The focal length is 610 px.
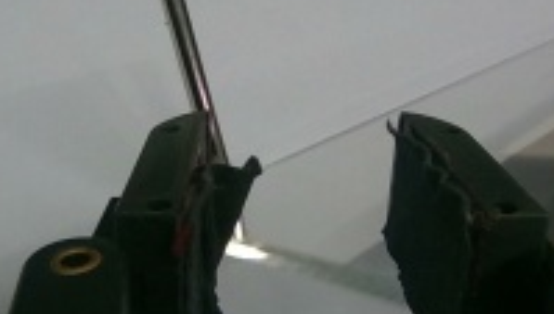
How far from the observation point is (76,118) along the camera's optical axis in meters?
0.18

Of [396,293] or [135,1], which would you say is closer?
[396,293]

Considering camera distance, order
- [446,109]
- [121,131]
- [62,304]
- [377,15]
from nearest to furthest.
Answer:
[62,304]
[121,131]
[446,109]
[377,15]

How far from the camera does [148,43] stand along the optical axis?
0.710 ft

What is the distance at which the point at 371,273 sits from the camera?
0.18 metres

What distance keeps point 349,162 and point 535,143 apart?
0.09 m

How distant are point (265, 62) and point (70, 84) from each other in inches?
2.88

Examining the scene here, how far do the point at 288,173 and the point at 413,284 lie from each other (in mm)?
104

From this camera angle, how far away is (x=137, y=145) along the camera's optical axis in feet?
0.60

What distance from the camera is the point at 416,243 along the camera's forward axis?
92mm

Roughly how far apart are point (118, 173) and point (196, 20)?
0.08 metres

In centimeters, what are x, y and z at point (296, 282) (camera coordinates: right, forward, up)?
(0.5, 16.8, -3.5)

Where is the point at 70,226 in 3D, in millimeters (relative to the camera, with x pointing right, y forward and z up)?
(-55, 158, -18)

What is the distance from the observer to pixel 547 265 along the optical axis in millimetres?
74

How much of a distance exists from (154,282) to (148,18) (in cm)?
16.9

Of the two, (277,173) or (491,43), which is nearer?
(277,173)

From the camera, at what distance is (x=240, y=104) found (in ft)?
0.69

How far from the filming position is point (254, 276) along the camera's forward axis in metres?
0.17

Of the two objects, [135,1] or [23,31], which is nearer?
[23,31]

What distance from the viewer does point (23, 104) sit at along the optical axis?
18.0 cm

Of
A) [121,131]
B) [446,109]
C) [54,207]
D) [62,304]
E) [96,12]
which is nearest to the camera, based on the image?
[62,304]

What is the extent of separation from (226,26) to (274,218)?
92mm

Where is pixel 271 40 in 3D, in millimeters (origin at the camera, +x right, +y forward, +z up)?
(-3, 239, 46)
